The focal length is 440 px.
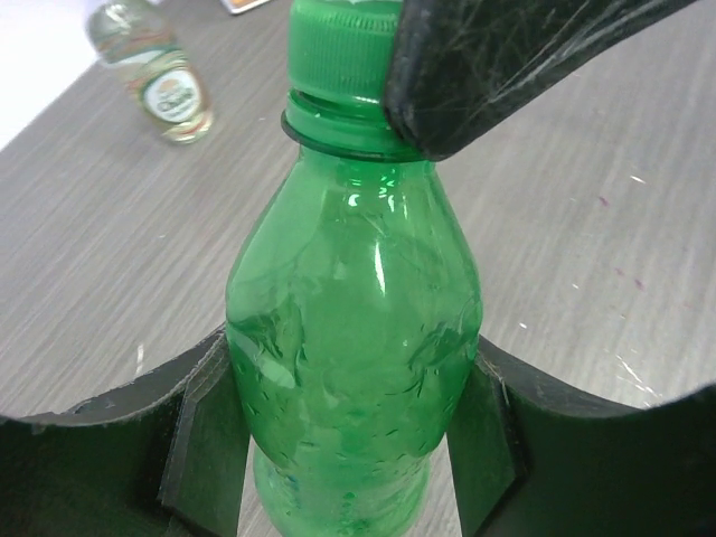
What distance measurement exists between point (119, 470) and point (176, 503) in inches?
0.89

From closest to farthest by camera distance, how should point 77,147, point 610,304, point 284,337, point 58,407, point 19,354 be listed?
point 284,337
point 610,304
point 58,407
point 19,354
point 77,147

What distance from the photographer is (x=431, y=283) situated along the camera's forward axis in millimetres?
90

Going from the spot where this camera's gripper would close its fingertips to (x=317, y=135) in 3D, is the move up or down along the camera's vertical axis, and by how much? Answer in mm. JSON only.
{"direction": "up", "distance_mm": 42}

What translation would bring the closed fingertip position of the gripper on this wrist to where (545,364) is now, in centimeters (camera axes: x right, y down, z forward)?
(12.9, 4.5, 14.5)

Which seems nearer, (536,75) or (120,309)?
(536,75)

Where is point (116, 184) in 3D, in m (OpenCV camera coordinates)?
(-0.241, -0.087, 0.434)

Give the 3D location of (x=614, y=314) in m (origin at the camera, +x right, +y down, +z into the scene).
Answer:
(0.177, 0.030, 0.302)

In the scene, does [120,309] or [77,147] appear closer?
[120,309]

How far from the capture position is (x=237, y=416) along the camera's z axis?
114mm

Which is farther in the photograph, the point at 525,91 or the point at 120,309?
the point at 120,309

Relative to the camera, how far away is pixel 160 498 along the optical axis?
0.229 feet

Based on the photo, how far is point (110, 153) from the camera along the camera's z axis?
45.6 centimetres

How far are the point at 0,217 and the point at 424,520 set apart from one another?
0.484m

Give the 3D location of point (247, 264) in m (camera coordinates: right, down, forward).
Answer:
(-0.024, -0.001, 0.097)

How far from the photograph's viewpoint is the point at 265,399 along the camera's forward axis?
100 mm

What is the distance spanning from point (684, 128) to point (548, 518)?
0.410m

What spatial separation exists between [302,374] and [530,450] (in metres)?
0.046

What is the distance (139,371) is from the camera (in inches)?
13.33

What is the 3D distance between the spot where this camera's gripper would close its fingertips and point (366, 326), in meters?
0.063

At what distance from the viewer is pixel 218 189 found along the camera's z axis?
41.0 centimetres

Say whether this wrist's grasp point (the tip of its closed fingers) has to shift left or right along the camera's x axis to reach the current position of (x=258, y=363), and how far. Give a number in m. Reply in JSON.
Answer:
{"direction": "left", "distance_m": 0.019}

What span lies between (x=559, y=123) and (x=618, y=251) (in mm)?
131

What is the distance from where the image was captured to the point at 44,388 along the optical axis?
0.344 m

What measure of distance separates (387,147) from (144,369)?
0.329 m

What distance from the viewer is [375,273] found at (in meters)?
0.085

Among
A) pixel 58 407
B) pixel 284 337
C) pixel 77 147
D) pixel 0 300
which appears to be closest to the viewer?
pixel 284 337
